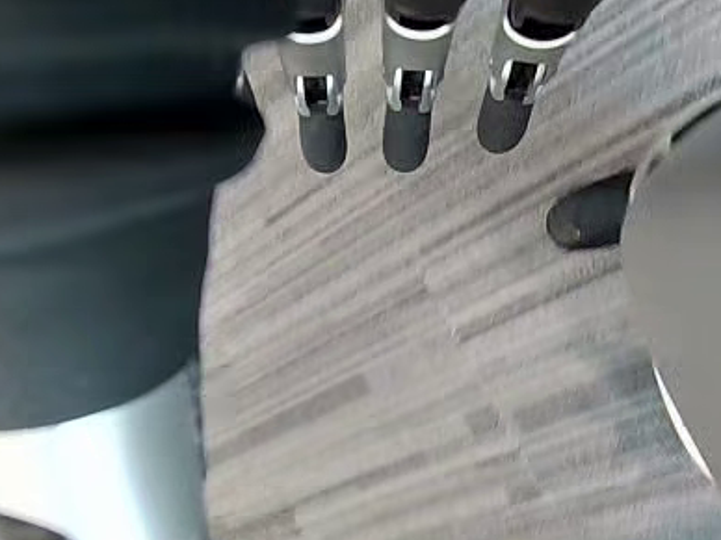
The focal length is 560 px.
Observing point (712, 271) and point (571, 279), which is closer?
point (712, 271)

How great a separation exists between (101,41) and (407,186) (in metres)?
0.627

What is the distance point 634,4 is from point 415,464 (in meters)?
0.553

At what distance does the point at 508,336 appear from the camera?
0.628 m

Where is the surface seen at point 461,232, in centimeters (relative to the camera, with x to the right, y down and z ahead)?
(11.5, -4.2, 64.1)

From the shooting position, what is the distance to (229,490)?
0.843 meters

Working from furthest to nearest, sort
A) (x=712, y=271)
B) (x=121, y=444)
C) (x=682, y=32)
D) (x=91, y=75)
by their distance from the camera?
(x=682, y=32) > (x=712, y=271) > (x=121, y=444) > (x=91, y=75)

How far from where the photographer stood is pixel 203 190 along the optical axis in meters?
0.063

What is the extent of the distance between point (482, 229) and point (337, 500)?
418 mm

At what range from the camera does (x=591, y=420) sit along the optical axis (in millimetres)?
595

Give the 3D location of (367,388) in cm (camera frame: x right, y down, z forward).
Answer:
(0.8, 15.4, 71.8)

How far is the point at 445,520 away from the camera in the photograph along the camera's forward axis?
68.4cm

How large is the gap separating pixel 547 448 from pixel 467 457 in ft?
0.315

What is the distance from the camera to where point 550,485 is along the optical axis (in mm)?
621

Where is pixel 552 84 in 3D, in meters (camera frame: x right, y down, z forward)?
(0.193, -0.186, 0.571)

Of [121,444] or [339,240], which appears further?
[339,240]

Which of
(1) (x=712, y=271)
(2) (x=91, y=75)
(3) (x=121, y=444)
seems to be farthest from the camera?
(1) (x=712, y=271)

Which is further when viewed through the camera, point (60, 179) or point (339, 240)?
point (339, 240)

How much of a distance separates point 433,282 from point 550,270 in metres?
0.134

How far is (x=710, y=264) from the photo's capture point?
0.441 ft

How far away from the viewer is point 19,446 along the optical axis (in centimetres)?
7.0

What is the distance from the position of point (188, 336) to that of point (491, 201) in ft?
1.889

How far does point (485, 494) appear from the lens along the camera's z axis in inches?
25.88
